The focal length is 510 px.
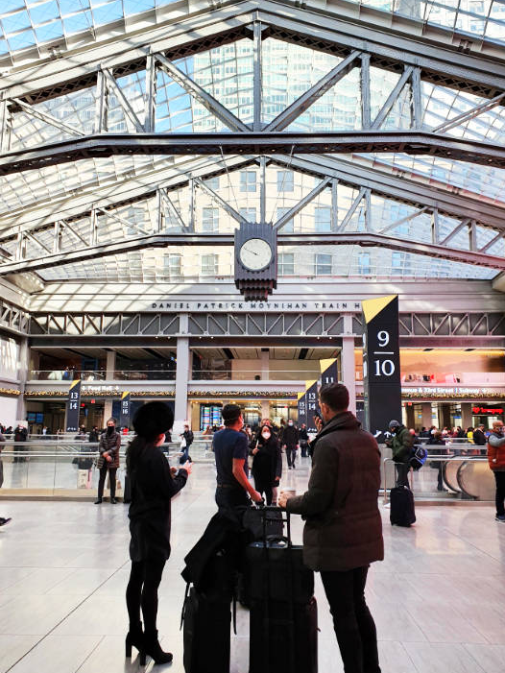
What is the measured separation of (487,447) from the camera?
10481mm

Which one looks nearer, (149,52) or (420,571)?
(420,571)

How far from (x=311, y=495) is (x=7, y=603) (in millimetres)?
3477

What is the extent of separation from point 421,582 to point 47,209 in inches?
991

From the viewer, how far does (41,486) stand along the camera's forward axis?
465 inches

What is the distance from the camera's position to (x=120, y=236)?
33.7m

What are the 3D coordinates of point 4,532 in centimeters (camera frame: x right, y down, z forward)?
(-384, 303, 786)

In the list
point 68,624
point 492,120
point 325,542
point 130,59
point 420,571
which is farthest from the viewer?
point 492,120

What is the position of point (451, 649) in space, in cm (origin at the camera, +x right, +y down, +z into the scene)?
(149, 234, 380)

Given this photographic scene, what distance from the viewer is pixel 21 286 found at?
37350 millimetres

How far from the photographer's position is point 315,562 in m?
2.96

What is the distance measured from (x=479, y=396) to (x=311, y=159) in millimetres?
22363

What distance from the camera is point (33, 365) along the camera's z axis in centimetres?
4097

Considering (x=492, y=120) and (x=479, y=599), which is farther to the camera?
(x=492, y=120)

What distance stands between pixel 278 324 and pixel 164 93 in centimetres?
2006

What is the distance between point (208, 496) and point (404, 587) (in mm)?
7431

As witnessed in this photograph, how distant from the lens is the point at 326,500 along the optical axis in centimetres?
299

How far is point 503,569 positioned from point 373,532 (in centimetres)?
395

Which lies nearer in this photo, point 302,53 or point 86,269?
point 302,53

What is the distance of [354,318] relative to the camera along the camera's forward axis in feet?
123

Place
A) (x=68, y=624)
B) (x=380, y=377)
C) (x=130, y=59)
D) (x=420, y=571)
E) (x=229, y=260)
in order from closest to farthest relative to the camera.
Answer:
1. (x=68, y=624)
2. (x=420, y=571)
3. (x=380, y=377)
4. (x=130, y=59)
5. (x=229, y=260)

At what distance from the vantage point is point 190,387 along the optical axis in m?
37.7

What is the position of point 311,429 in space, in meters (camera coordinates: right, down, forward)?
(2.82, 4.46, 24.44)
